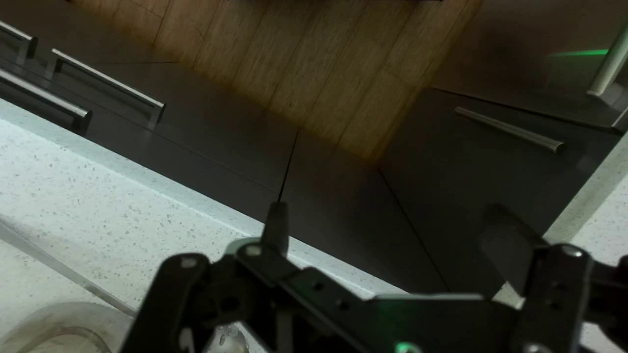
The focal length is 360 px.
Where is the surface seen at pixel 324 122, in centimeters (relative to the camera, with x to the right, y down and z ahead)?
(2.8, -19.3, 124.6)

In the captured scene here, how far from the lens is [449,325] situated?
87 mm

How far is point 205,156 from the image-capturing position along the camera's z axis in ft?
1.852

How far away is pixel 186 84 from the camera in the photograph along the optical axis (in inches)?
38.06

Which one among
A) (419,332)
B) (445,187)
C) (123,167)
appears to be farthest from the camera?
(445,187)

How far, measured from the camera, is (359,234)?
55.7cm

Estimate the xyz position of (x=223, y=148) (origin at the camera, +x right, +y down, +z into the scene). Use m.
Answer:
(-0.164, -0.053, 0.641)

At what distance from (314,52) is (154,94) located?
23.78 inches

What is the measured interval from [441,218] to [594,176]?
0.278 meters

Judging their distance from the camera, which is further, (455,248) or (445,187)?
(445,187)

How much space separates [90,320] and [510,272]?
1.356 feet

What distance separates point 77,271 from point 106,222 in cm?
7.0

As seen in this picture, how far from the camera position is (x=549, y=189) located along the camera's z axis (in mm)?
447

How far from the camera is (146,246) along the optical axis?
37.1cm

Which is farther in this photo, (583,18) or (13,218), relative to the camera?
(583,18)

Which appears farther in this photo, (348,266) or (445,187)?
(445,187)

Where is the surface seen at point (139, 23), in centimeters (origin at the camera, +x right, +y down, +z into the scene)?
(-57.4, -50.4, 117.3)

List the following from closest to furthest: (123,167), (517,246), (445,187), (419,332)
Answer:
(419,332), (517,246), (123,167), (445,187)

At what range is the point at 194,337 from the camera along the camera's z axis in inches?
3.37

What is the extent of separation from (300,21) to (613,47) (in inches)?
36.33

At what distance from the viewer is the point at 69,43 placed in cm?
78.1

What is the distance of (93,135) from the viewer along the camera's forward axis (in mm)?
455

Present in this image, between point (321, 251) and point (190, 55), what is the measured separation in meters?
1.026
